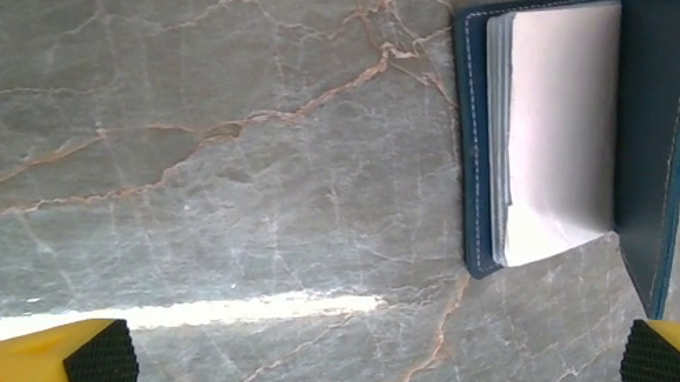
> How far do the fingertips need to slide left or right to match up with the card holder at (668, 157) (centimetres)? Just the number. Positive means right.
9.5
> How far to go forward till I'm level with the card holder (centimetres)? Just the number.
9.0
